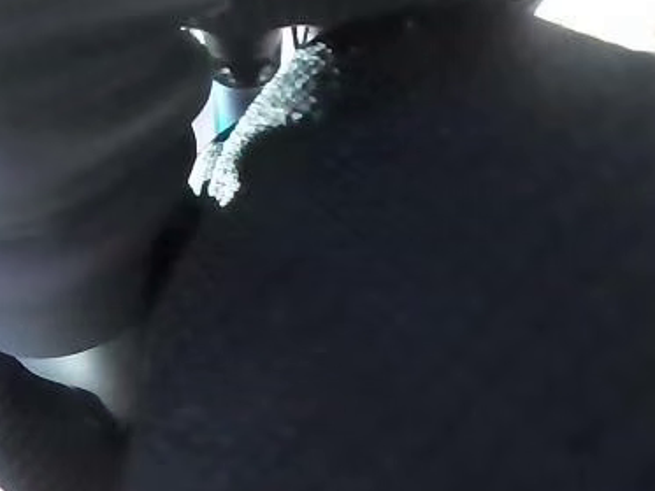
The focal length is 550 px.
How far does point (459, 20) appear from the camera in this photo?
0.212 feet

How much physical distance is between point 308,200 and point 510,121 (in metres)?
0.021

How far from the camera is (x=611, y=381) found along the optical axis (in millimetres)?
41

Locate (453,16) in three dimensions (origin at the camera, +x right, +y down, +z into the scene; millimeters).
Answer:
(14, -25, 65)

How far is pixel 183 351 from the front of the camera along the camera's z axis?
6.0 centimetres

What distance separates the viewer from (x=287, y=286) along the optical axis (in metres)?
0.056

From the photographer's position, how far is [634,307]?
0.043 meters

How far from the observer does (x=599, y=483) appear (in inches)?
1.54

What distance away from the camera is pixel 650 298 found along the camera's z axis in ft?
0.140

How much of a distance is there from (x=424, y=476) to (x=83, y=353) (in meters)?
0.052

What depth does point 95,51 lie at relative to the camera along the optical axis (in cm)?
4.2

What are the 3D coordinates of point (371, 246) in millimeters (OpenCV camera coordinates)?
(4, 0, 54)

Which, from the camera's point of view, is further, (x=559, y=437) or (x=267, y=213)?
(x=267, y=213)

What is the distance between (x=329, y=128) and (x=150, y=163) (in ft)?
0.067

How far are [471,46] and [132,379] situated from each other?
0.195ft

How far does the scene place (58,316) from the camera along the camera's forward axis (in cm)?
5.8

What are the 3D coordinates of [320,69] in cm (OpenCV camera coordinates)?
(-0.1, -2.1, 6.9)

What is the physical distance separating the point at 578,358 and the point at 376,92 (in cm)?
3.6
